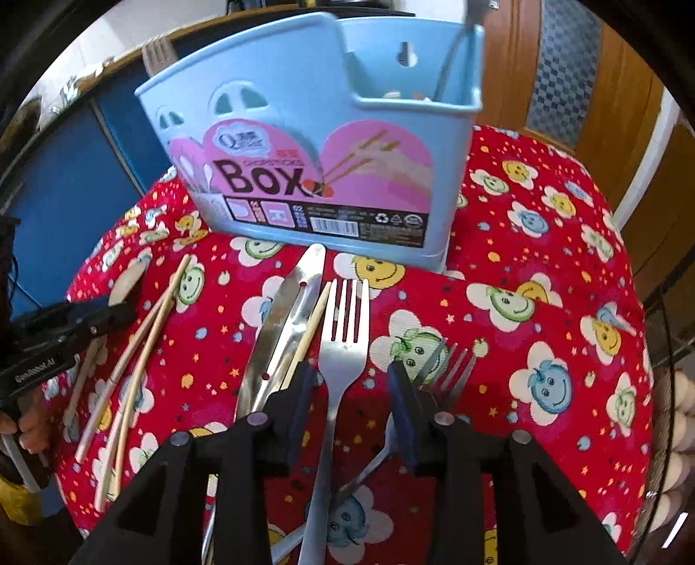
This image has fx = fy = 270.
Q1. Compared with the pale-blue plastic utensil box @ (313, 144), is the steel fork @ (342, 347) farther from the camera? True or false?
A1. true

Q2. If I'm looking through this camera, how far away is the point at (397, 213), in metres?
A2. Close to 0.119 metres.

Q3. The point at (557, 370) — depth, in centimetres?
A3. I'd estimate 10.2 centimetres.

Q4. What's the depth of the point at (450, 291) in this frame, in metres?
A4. Depth: 0.129 metres.

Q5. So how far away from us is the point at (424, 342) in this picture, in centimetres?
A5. I'd say 12.1 centimetres.

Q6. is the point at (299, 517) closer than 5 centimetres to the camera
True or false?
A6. false

